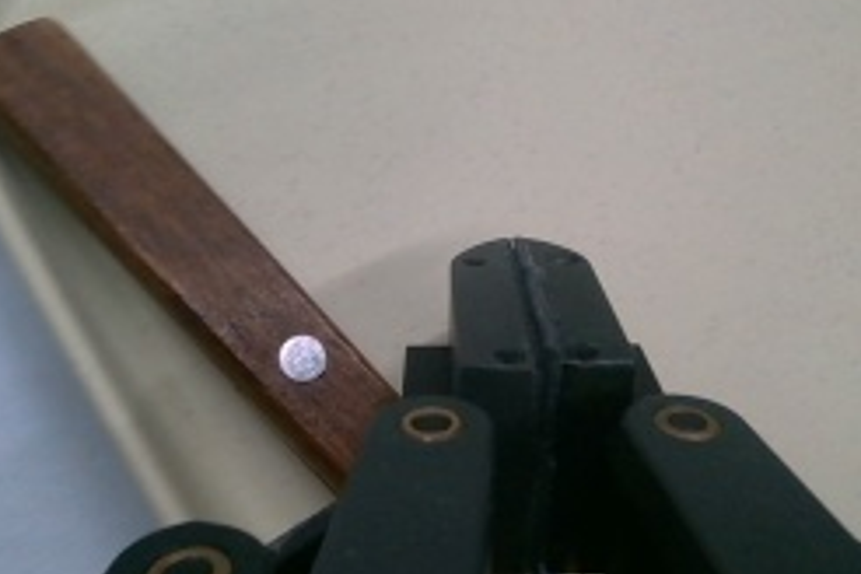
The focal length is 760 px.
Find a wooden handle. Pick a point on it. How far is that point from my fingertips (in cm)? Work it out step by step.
Where the fingertips would meet: pixel (502, 307), depth ~ 11.2 cm
Wooden handle: pixel (40, 92), depth ~ 10.1 cm
Ahead = object depth - fingertip depth = 10.1 - 11.2 = -1.1 cm
Right of the fingertips ~ -6.2 cm
Down from the fingertips ~ -2.9 cm
Distance = sqrt(ahead**2 + right**2 + down**2) = sqrt((-1.1)**2 + (-6.2)**2 + (-2.9)**2) = 6.9 cm
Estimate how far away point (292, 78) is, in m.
0.126
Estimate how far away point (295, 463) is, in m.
0.104
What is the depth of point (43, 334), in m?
0.103
